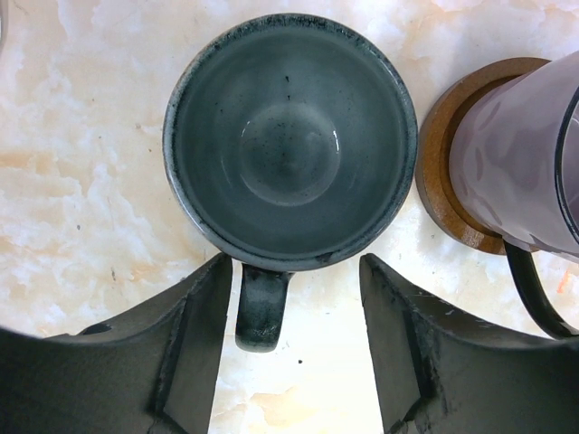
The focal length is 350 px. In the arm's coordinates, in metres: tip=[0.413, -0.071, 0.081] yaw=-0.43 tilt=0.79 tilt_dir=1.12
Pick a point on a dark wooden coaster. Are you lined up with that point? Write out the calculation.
Dark wooden coaster: at (439, 173)
Spot straight below the gripper: (296, 262)
Error right in the image: about 0.080 m
Error up in the image: about 0.040 m
Image right, in the arm's axes = (cos(yaw), sin(yaw)) = (cos(-0.43), sin(-0.43)) = (0.909, -0.417)
Image up, in the arm's axes = (-sin(yaw), cos(yaw)) = (0.417, 0.909)
Move = error right * image right + error up * image up = 0.080 * (0.909, -0.417) + 0.040 * (0.417, 0.909) = (0.089, 0.003) m
Target = tip + move = (0.413, -0.071) + (0.089, 0.003) = (0.502, -0.068) m
Distance to move = sqrt(0.089^2 + 0.003^2) = 0.089 m
Lined up (within 0.02 m)? 0.089 >= 0.02, so no
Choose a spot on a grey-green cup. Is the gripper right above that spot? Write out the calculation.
Grey-green cup: at (289, 136)
Spot straight below the gripper: (296, 262)
Error right in the image: about -0.003 m
Error up in the image: about 0.054 m
Image right, in the arm's axes = (cos(yaw), sin(yaw)) = (cos(-0.43), sin(-0.43)) = (0.909, -0.417)
Image up, in the arm's axes = (-sin(yaw), cos(yaw)) = (0.417, 0.909)
Move = error right * image right + error up * image up = -0.003 * (0.909, -0.417) + 0.054 * (0.417, 0.909) = (0.020, 0.050) m
Target = tip + move = (0.413, -0.071) + (0.020, 0.050) = (0.433, -0.021) m
Distance to move = sqrt(0.020^2 + 0.050^2) = 0.054 m
Lined up (within 0.02 m)? 0.054 >= 0.02, so no
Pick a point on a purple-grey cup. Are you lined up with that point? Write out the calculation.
Purple-grey cup: at (516, 163)
Spot straight below the gripper: (296, 262)
Error right in the image: about 0.084 m
Error up in the image: about 0.041 m
Image right, in the arm's axes = (cos(yaw), sin(yaw)) = (cos(-0.43), sin(-0.43)) = (0.909, -0.417)
Image up, in the arm's axes = (-sin(yaw), cos(yaw)) = (0.417, 0.909)
Move = error right * image right + error up * image up = 0.084 * (0.909, -0.417) + 0.041 * (0.417, 0.909) = (0.093, 0.002) m
Target = tip + move = (0.413, -0.071) + (0.093, 0.002) = (0.506, -0.069) m
Distance to move = sqrt(0.093^2 + 0.002^2) = 0.093 m
Lined up (within 0.02 m)? 0.093 >= 0.02, so no
